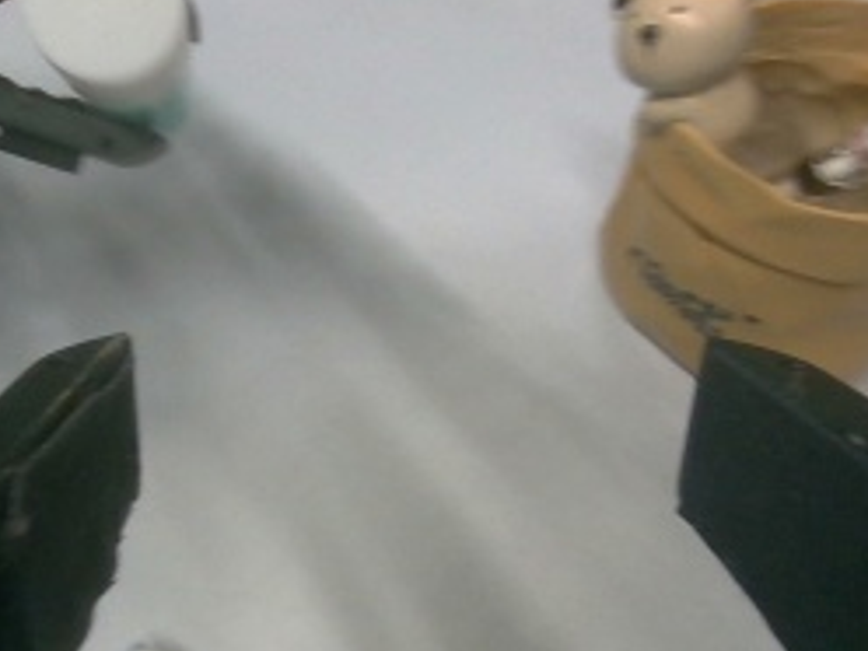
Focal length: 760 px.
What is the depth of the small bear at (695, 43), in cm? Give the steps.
Actual size: about 2.6 cm
Edges: (617, 36), (746, 49)
Size in pixels = sqrt((746 - 617)^2 + (49 - 36)^2) = 130 px
Distance from the camera = focal length * actual size / size in pixels = 760 * 2.6 / 130 = 15.2 cm
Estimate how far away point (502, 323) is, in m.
0.240
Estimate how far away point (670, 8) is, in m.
0.155
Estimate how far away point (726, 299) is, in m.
0.180
